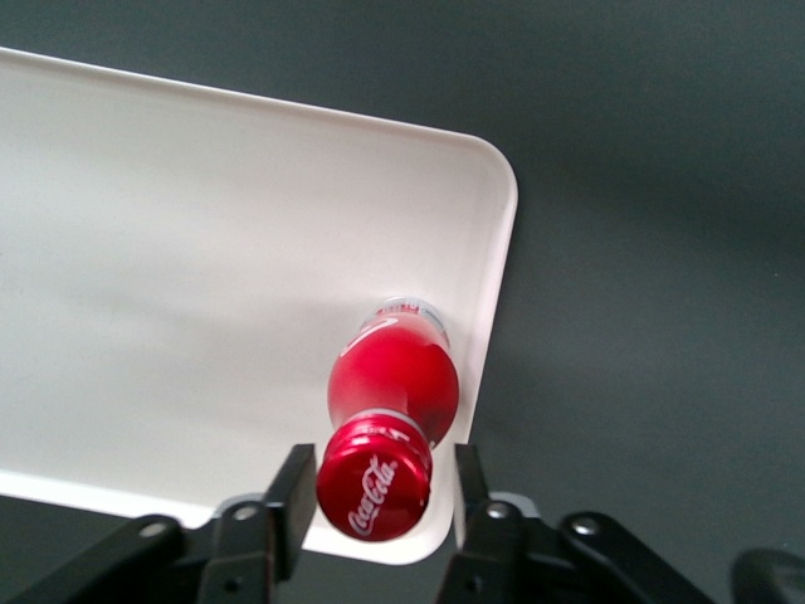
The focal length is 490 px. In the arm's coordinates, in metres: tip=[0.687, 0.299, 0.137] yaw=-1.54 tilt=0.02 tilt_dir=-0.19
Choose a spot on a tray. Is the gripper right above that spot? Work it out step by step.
Tray: pixel (203, 239)
Where the gripper would land: (377, 469)
Offset right in the image ~ -0.112 m
Offset up in the image ~ 0.078 m
Image right, in the arm's axes = (cos(yaw), sin(yaw)) = (cos(-1.54), sin(-1.54)) = (0.031, -1.000)
Image up, in the arm's axes = (-sin(yaw), cos(yaw)) = (1.000, 0.031)
Move = offset right * image right + offset up * image up = -0.112 * (0.031, -1.000) + 0.078 * (1.000, 0.031) = (0.075, 0.114) m
Goal = tip + move = (0.687, 0.299) + (0.075, 0.114) = (0.762, 0.413) m
Length of the move = sqrt(0.075**2 + 0.114**2) = 0.136 m
Lined up (within 0.02 m)? 0.136 >= 0.02, so no
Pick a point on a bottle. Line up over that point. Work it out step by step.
Bottle: pixel (393, 390)
Where the gripper would land: (377, 469)
Offset right in the image ~ 0.005 m
Offset up in the image ~ 0.021 m
Image right, in the arm's axes = (cos(yaw), sin(yaw)) = (cos(-1.54), sin(-1.54)) = (0.031, -1.000)
Image up, in the arm's axes = (-sin(yaw), cos(yaw)) = (1.000, 0.031)
Move = offset right * image right + offset up * image up = 0.005 * (0.031, -1.000) + 0.021 * (1.000, 0.031) = (0.021, -0.004) m
Goal = tip + move = (0.687, 0.299) + (0.021, -0.004) = (0.708, 0.295) m
Length of the move = sqrt(0.021**2 + (-0.004)**2) = 0.021 m
Already lined up (within 0.02 m)? 0.021 >= 0.02, so no
